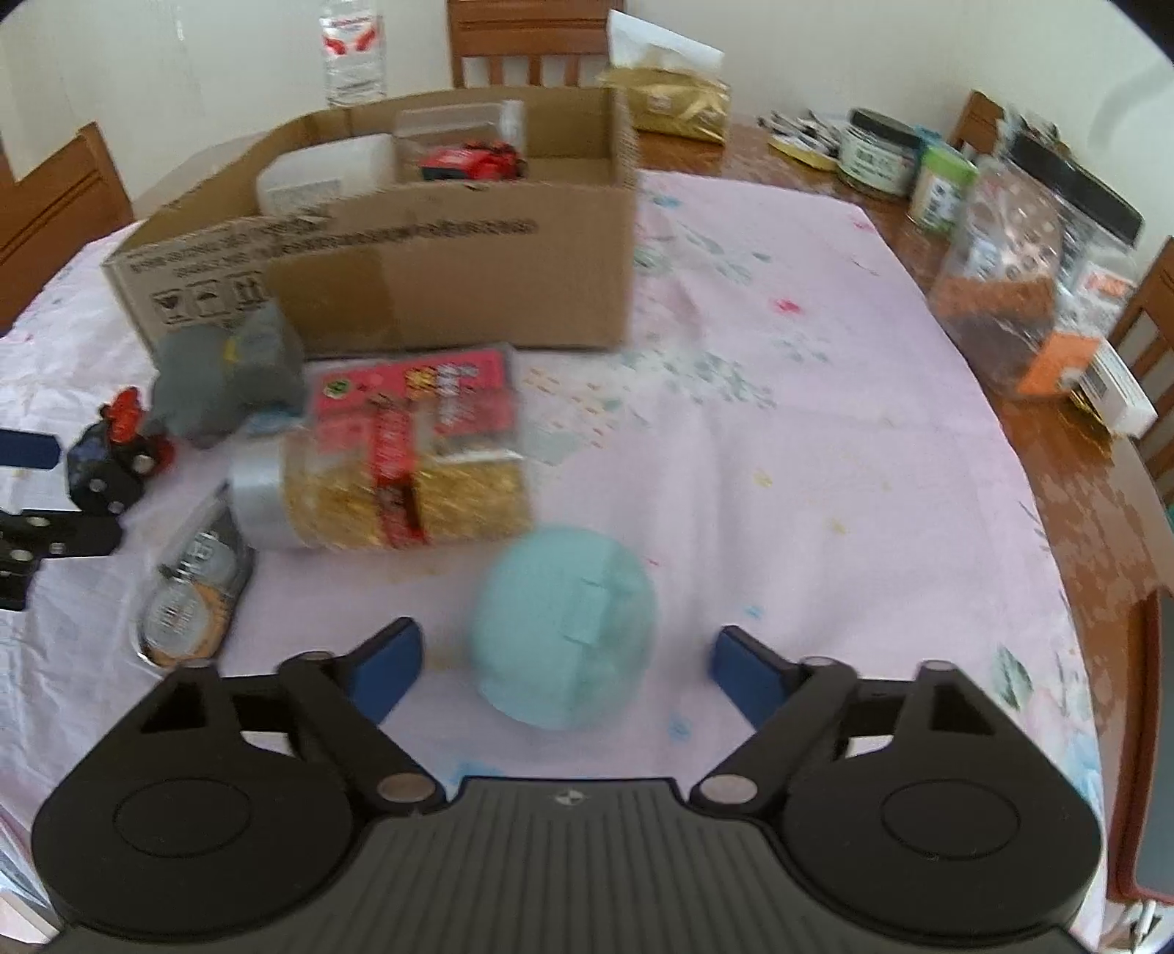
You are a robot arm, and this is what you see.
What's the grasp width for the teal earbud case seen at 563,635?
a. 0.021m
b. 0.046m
b
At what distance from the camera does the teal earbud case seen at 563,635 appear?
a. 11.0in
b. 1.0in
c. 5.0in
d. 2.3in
c
